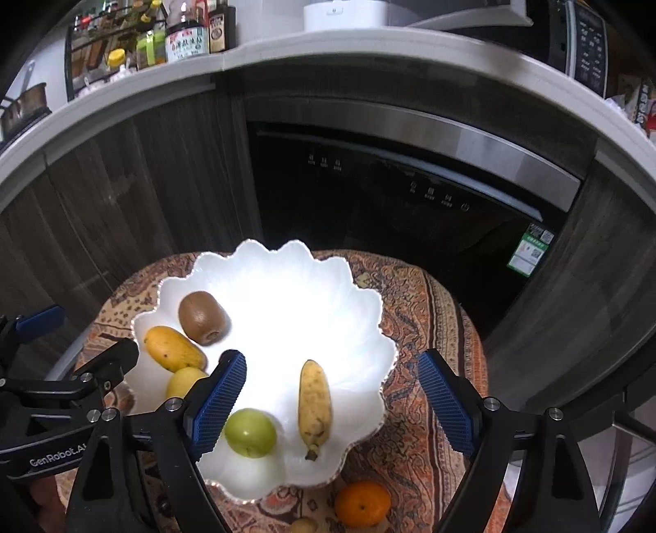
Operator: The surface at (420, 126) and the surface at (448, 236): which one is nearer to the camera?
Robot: the surface at (420, 126)
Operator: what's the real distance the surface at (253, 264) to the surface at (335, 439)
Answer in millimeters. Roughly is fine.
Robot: approximately 225 mm
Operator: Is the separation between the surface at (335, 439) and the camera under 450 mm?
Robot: yes
